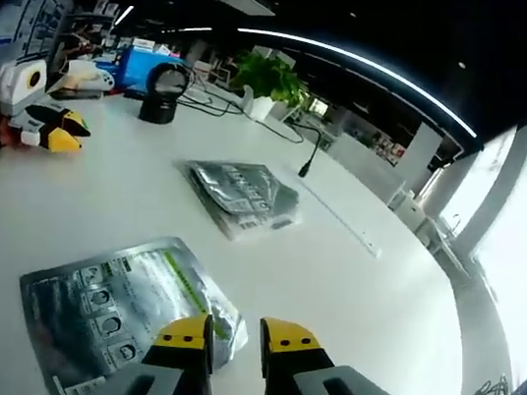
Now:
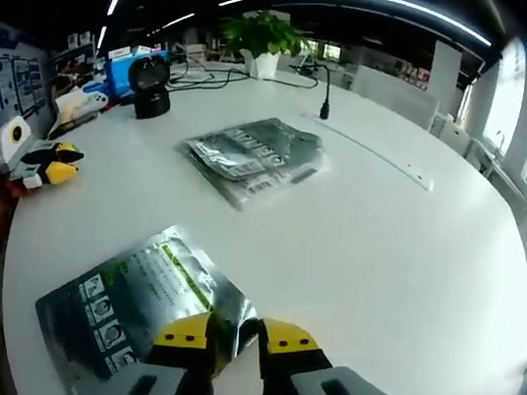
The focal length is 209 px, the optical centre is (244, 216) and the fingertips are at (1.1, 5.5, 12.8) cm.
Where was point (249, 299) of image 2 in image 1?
[238, 311]
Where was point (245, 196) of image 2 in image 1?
[236, 229]
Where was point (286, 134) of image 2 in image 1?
[272, 183]
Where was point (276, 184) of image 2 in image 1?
[260, 225]
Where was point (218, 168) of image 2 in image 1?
[217, 198]
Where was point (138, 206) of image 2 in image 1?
[139, 209]
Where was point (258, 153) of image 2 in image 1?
[249, 195]
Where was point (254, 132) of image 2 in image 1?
[246, 174]
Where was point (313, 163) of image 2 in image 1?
[290, 215]
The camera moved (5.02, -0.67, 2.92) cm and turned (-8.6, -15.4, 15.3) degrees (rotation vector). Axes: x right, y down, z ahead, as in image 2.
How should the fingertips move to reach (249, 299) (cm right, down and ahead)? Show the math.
Match in image 1: (238, 311)
Lens distortion: small
With the camera's turn undone = (238, 311) rotated by (8.6, 15.4, -15.3) degrees = (315, 270)
Disparity in x = 315 - 249 = 66 px
Pixels from centre = 315 - 244 = 71 px
Depth = (focal length * move right - pixels from centre * move ahead) / disparity = (209 * 5.02 - 71 * 2.92) / 66 = (1049.18 - 207.32) / 66 = 841.86 / 66 = 12.8 cm
Right of the camera ~ 0.3 cm
Down from the camera ~ 5.4 cm
Offset = (right, down, depth) - fingertips = (0.3, 5.4, 12.8) - (1.1, 5.5, 12.8) = (-0.8, -0.1, 0.0) cm
Would the fingertips close on that exact spot? yes
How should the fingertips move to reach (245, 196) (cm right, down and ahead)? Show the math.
Match in image 1: (236, 229)
Lens distortion: small
With the camera's turn undone = (236, 229) rotated by (8.6, 15.4, -15.3) degrees = (292, 192)
Disparity in x = 292 - 245 = 47 px
Pixels from centre = 292 - 244 = 48 px
Depth = (focal length * move right - pixels from centre * move ahead) / disparity = (209 * 5.02 - 48 * 2.92) / 47 = (1049.18 - 140.16) / 47 = 909.02 / 47 = 19.3 cm
Right of the camera = (x - centre x) * depth / focal length = (245 - 244) * 19.3 / 209 = 0.1 cm
Down from the camera = (y - centre y) * depth / focal length = (196 - 216) * 19.3 / 209 = -1.8 cm
Offset = (right, down, depth) - fingertips = (0.1, -1.8, 19.3) - (1.1, 5.5, 12.8) = (-1.0, -7.3, 6.5) cm
Would the fingertips close on that exact spot? no
